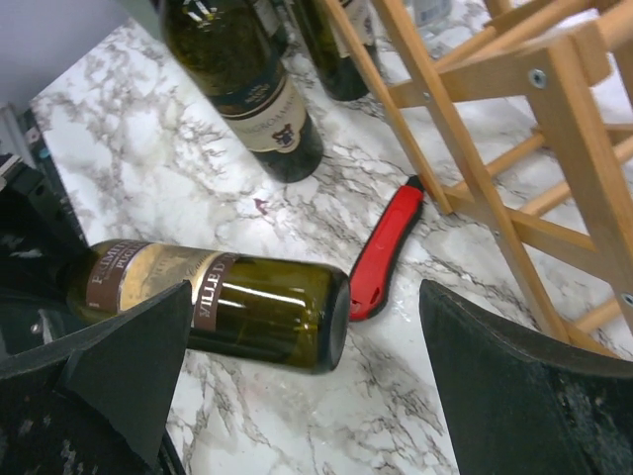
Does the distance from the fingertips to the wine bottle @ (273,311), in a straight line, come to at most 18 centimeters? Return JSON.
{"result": true}
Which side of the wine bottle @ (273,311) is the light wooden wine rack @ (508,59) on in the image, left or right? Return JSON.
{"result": "right"}
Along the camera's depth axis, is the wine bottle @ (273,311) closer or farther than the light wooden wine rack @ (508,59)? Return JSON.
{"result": "farther"}
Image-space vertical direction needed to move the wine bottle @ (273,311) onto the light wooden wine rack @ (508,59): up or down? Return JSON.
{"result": "up"}
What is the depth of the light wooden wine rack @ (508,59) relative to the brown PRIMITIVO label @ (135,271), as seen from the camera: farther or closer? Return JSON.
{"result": "closer"}
